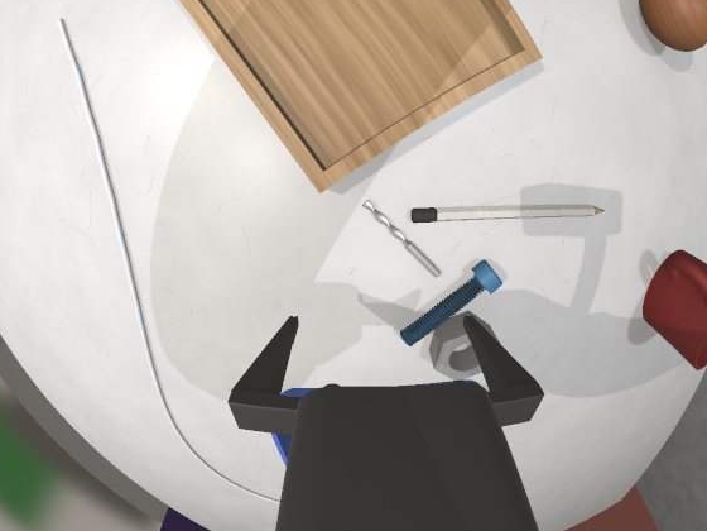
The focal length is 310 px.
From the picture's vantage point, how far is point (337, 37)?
0.120 metres

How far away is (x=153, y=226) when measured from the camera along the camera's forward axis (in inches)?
6.56

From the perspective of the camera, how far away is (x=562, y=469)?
1.036 feet

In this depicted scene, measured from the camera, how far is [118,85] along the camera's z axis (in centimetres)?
12.8

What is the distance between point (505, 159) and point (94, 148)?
25.4 cm

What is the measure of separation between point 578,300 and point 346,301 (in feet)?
0.552

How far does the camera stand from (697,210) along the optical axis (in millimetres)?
150

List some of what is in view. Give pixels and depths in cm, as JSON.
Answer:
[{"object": "nut", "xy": [448, 341], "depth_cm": 17.3}, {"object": "tray", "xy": [347, 22], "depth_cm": 11.7}, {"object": "bolt", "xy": [452, 304], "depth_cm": 17.0}, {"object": "mug", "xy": [689, 309], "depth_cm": 13.4}, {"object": "pencil", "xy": [501, 213], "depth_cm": 15.2}]

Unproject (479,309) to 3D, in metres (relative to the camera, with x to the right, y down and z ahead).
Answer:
(0.080, 0.029, 0.187)

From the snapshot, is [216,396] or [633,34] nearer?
[633,34]

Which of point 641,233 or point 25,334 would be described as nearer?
point 641,233

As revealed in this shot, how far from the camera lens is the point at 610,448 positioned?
0.309 meters

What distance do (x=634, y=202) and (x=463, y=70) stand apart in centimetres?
15.6

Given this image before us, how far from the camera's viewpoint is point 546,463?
29.7 centimetres

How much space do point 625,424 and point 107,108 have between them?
0.643m

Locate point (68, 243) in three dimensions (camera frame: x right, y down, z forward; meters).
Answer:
(-0.225, -0.012, 0.173)

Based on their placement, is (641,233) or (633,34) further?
(641,233)

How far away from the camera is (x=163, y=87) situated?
131 mm
